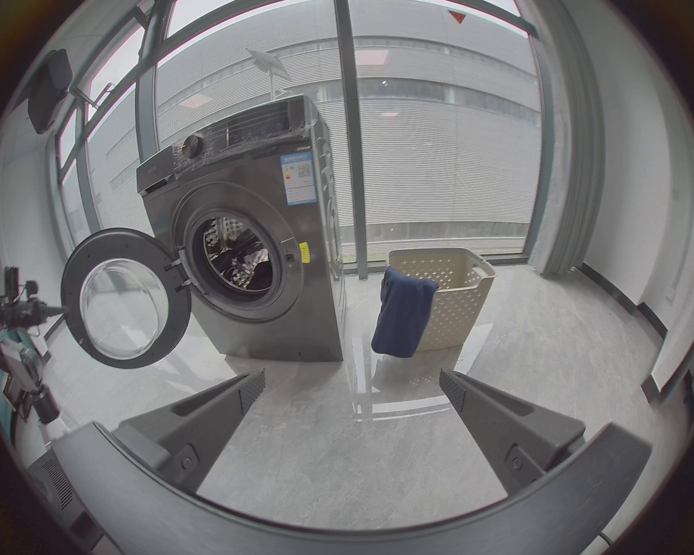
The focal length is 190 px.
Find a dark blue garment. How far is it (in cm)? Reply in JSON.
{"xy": [406, 297], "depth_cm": 53.7}
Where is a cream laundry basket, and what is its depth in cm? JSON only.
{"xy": [463, 276], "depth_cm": 74.7}
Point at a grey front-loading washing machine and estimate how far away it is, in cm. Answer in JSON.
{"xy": [239, 197], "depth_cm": 39.5}
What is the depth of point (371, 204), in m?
1.15
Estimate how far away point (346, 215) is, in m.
1.13
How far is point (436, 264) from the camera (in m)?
0.77
